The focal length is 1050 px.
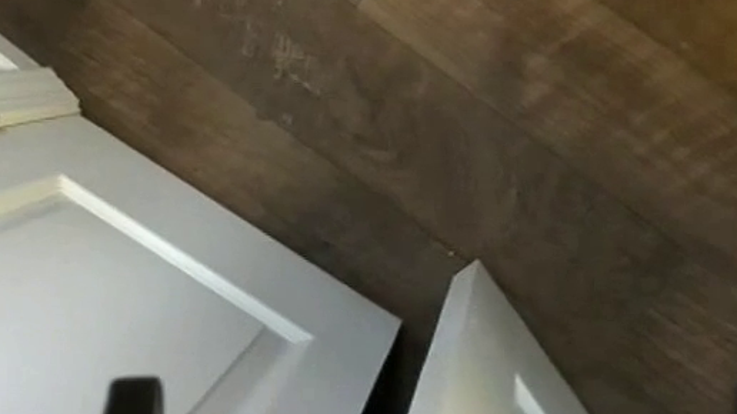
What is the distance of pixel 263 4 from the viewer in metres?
1.186

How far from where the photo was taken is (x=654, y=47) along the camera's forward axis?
113.8cm

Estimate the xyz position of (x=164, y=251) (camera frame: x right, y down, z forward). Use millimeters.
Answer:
(-196, 43, 996)

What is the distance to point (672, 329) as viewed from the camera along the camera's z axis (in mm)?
1176

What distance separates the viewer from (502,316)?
1105 mm

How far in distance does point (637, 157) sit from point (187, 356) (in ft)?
1.862

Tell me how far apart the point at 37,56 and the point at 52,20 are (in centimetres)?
4.6

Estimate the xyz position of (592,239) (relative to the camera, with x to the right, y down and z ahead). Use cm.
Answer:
(24.0, 3.7, 117.4)

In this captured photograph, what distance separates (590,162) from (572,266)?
11.5cm

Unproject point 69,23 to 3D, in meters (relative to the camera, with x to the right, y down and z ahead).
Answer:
(-0.348, -0.212, 1.217)

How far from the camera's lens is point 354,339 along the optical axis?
3.493 ft

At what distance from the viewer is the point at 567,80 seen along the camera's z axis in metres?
1.154

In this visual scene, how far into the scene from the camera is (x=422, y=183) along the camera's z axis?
119.0cm

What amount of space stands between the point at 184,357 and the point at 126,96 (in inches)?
19.61

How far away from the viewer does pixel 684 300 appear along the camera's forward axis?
116.9cm

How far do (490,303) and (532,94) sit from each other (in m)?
0.233

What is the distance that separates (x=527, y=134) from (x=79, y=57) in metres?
0.519

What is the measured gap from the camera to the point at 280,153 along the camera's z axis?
1.207 meters
